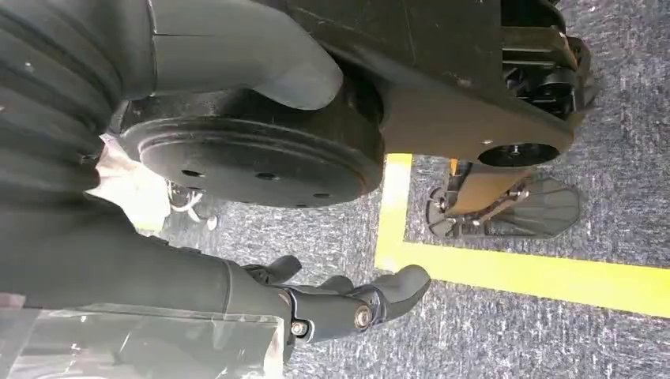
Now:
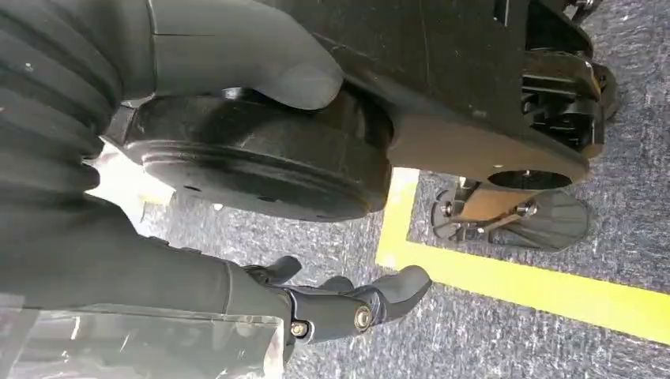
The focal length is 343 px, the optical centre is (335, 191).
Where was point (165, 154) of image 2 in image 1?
[162, 136]
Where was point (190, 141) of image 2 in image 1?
[187, 116]
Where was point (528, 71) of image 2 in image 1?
[506, 44]
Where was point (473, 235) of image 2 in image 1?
[469, 229]
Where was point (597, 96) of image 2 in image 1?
[574, 66]
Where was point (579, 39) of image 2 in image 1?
[551, 15]
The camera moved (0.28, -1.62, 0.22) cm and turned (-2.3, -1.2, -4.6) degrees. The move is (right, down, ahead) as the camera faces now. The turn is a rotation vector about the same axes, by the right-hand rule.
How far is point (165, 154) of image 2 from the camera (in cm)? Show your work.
Match in image 1: (162, 136)
Lens distortion: small
Without the rotation = (162, 136) rotated by (2.3, 1.2, 4.6) degrees = (175, 109)
Disparity in y = 109 - 154 = -45 px
Pixels from centre = 109 - 191 = -82 px
Depth = (focal length * move down - pixels from centre * move ahead) / disparity = (343 * (-1.62) - (-82) * 0.22) / (-45) = (-555.66 - (-18.04)) / (-45) = -537.62 / (-45) = 11.9 cm
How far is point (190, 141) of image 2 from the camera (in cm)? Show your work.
Match in image 1: (187, 116)
Lens distortion: small
Without the rotation = (187, 116) rotated by (2.3, 1.2, 4.6) degrees = (201, 91)
Disparity in y = 91 - 141 = -50 px
Pixels from centre = 91 - 191 = -100 px
Depth = (focal length * move down - pixels from centre * move ahead) / disparity = (343 * (-1.62) - (-100) * 0.22) / (-50) = (-555.66 - (-22)) / (-50) = -533.66 / (-50) = 10.7 cm
